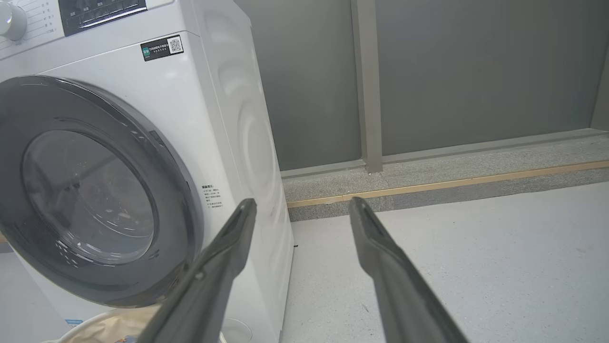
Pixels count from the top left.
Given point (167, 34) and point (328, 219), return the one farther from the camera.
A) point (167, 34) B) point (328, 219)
B) point (328, 219)
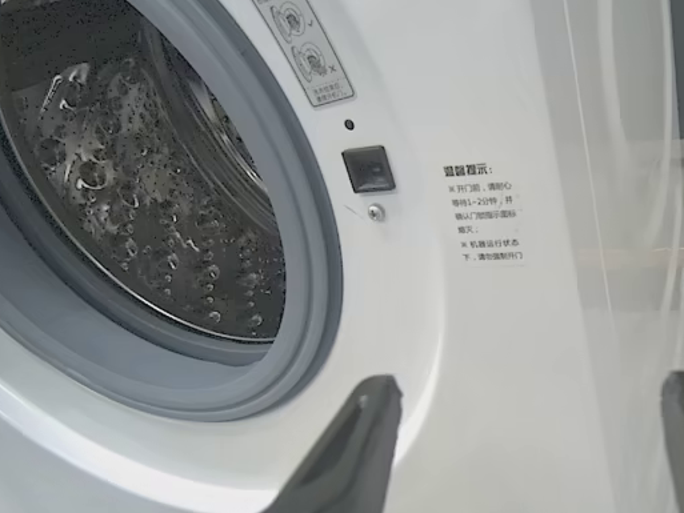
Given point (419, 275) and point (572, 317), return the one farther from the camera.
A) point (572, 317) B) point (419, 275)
B) point (419, 275)
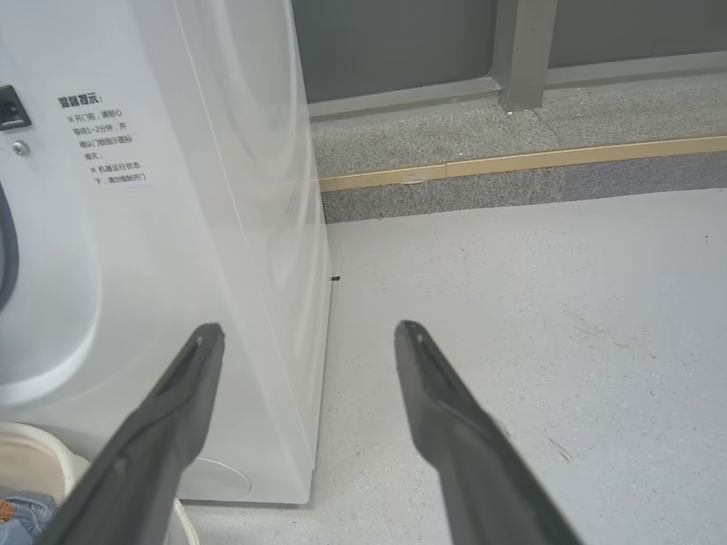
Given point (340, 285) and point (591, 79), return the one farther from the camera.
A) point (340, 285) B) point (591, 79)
B) point (591, 79)
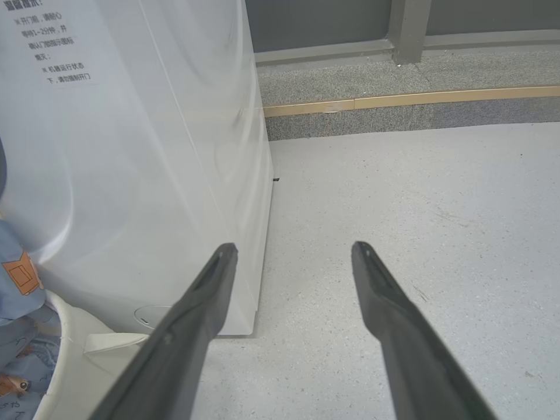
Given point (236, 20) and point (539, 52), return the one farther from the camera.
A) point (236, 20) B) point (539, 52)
B) point (539, 52)
